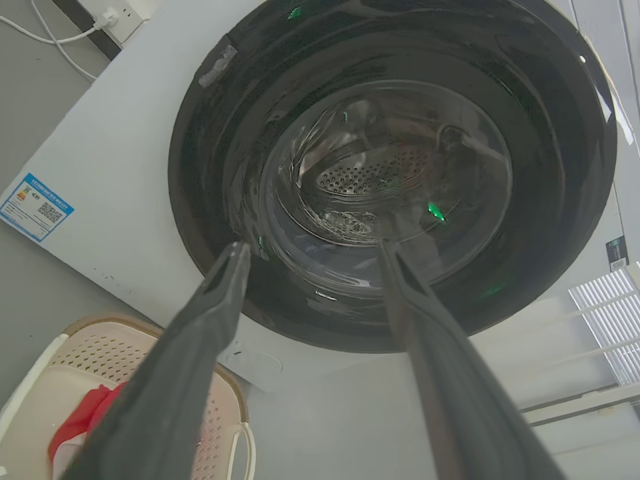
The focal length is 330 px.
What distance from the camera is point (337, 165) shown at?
16.99 inches

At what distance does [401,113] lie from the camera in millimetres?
370

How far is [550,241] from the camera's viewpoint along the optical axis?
39.6 cm

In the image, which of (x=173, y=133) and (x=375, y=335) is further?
(x=375, y=335)

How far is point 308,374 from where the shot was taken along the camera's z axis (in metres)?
0.69

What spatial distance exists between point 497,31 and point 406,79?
86 millimetres

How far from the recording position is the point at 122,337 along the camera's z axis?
0.45 m

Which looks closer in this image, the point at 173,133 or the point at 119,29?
the point at 173,133

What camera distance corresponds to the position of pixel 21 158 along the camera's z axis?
0.55 meters

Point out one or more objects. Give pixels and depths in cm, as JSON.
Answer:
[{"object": "basket", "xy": [109, 347], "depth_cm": 46.0}]

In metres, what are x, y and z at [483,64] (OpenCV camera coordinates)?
(0.152, -0.164, 0.295)

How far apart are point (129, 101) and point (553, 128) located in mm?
446

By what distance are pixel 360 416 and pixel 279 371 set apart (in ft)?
1.69

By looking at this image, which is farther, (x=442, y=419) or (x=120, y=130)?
(x=120, y=130)

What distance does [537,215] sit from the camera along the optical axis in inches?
15.18

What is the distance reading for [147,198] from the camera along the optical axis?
0.42 metres

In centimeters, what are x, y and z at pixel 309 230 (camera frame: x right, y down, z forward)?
(-1.6, -1.5, 49.5)

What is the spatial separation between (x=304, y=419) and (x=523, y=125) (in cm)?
81.2
